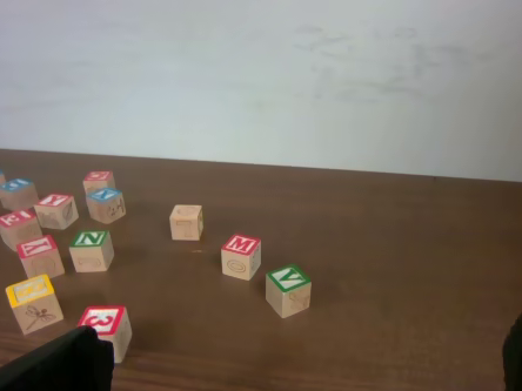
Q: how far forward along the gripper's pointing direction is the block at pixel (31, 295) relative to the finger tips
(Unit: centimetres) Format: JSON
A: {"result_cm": 18}
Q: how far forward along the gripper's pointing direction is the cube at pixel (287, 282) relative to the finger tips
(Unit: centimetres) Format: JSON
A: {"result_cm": 20}
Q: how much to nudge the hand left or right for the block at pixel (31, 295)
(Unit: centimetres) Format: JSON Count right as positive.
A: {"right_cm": -21}
